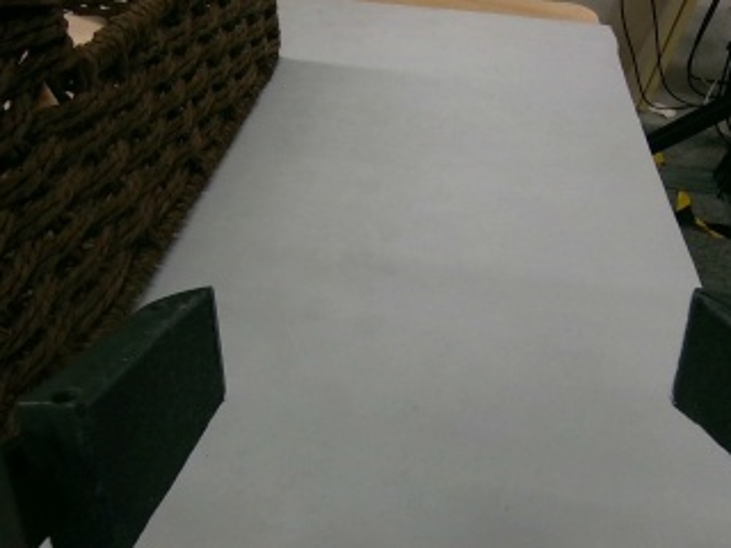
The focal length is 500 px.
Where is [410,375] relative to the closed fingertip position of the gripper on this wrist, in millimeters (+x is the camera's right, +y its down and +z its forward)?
(-2, 28, 57)

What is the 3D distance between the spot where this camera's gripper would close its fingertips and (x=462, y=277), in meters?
0.089

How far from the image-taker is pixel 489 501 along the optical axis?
0.459ft

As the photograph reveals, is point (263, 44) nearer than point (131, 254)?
No

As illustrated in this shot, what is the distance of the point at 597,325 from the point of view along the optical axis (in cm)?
18.0

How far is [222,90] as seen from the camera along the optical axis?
24.6cm

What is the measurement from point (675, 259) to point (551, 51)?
19.9cm

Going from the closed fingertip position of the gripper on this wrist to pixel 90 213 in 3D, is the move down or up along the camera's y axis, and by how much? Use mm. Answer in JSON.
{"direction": "up", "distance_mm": 25}

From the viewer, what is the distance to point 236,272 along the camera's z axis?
0.662ft

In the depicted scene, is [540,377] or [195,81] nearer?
[540,377]

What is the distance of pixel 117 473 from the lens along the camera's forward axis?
0.064m

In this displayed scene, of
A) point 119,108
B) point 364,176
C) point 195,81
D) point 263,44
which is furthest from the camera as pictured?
point 263,44

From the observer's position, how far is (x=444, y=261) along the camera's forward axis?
20.3cm

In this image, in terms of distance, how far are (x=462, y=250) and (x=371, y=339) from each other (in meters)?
0.059

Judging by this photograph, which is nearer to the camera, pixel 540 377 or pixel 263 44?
pixel 540 377

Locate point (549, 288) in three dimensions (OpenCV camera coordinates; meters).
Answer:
(0.073, 0.006, 0.193)

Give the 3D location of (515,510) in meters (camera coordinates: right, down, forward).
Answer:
(0.043, 0.067, 0.138)

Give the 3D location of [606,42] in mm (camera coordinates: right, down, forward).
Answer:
(174, -167, 343)

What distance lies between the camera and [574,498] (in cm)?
13.9

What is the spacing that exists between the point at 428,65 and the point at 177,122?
0.588 ft

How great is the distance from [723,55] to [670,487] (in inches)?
66.63

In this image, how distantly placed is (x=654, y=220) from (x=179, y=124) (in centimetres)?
21.2

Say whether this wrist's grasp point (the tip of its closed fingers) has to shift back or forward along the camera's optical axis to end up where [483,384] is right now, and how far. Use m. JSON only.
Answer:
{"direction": "forward", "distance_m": 0.054}

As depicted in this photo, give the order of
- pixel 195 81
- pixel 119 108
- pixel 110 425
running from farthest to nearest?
pixel 195 81 > pixel 119 108 > pixel 110 425

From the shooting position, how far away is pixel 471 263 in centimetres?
20.2

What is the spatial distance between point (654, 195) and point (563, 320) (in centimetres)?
9.9

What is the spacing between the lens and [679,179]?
1300mm
